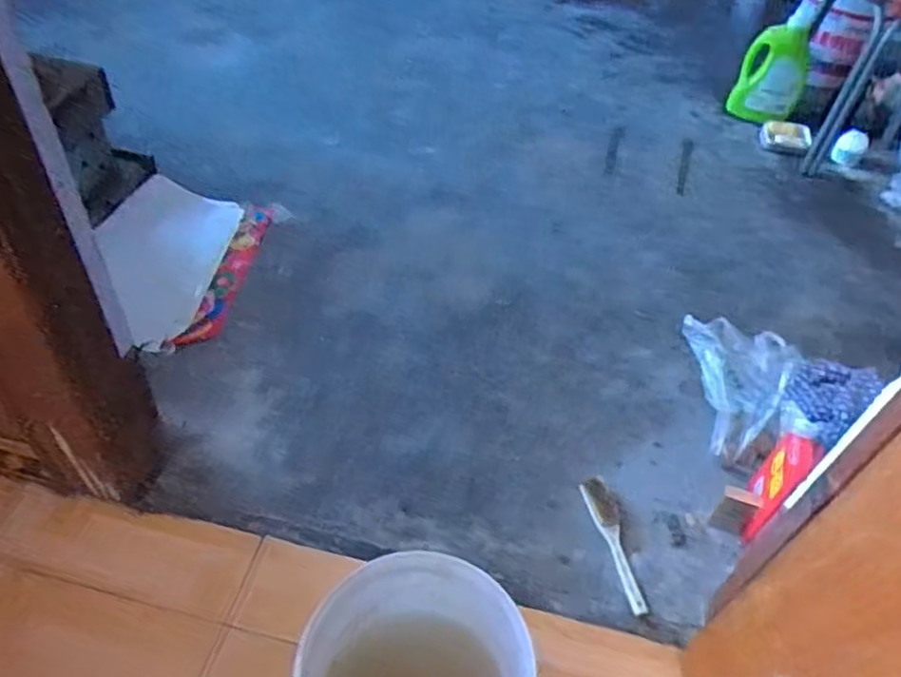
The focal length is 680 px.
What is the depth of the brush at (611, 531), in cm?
109.5
